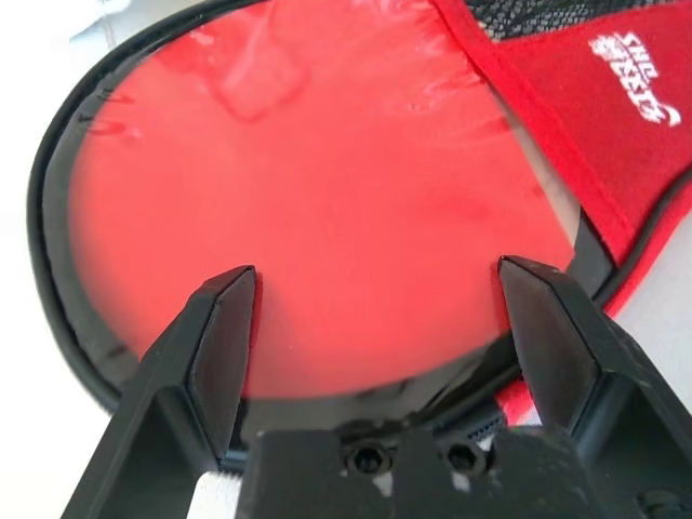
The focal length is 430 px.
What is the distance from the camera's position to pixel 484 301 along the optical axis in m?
0.127

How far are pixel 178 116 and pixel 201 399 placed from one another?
0.112 m

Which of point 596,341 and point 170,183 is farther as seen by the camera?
point 170,183

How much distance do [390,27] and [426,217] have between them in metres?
0.080

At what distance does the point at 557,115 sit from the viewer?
145 millimetres

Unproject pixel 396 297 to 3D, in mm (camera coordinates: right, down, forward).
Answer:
(15, 11, 131)

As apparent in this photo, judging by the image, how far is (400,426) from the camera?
11.6 cm

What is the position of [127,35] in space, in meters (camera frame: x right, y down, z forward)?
(-0.096, -0.100, 0.187)

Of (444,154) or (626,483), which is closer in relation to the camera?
(626,483)

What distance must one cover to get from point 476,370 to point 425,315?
21 millimetres

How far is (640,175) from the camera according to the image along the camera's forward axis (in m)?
0.137

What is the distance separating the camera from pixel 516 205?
0.451 feet

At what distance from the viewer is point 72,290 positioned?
0.135m

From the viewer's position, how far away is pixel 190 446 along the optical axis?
8.3cm

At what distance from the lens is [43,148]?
0.149 meters

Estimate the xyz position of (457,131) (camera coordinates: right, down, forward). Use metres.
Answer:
(0.039, -0.045, 0.148)

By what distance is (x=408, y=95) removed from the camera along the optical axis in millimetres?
152

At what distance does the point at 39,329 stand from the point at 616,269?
184 millimetres

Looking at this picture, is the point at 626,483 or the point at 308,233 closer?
the point at 626,483

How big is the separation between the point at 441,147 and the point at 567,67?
2.15 inches

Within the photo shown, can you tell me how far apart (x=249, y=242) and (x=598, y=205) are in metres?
0.112
